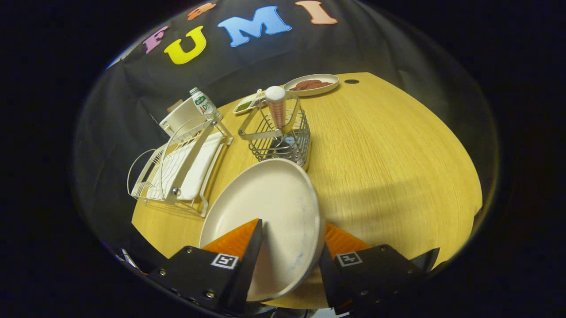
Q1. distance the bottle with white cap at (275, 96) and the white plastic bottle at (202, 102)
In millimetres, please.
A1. 510

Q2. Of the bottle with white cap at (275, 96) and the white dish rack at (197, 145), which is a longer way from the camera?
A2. white dish rack

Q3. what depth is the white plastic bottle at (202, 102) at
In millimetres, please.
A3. 426

